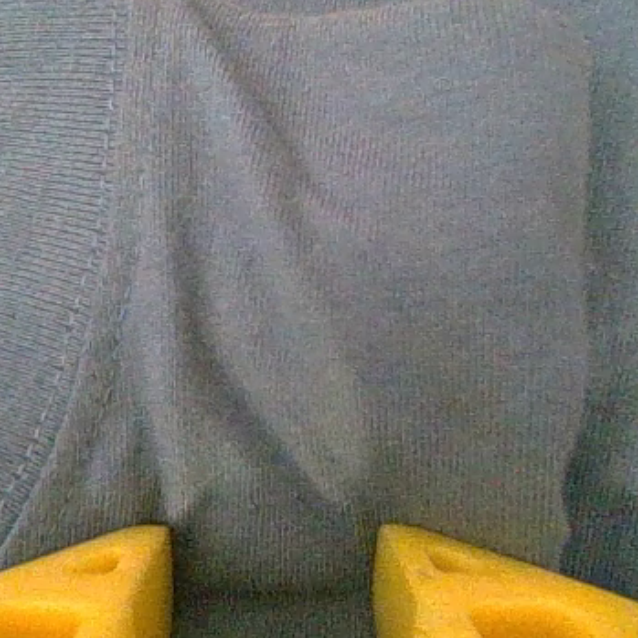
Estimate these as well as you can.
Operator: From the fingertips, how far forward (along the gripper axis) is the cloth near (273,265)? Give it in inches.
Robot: about 0.8 in
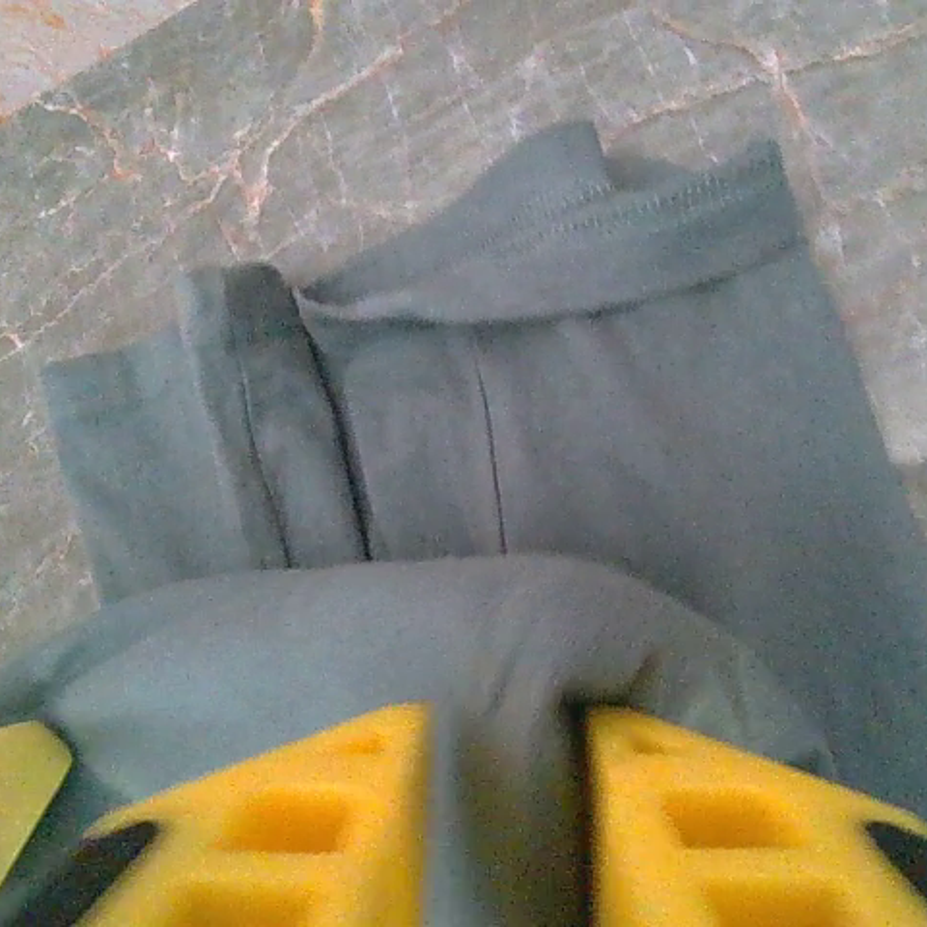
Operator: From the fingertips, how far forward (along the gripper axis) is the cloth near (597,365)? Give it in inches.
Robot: about 4.6 in
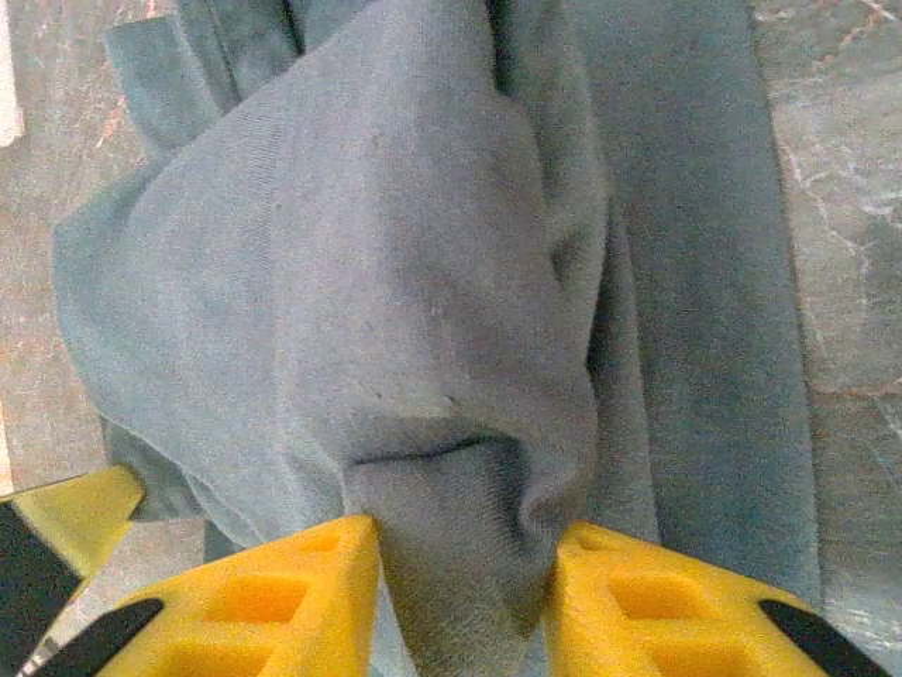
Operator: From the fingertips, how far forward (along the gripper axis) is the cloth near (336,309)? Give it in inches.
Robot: about 0.5 in
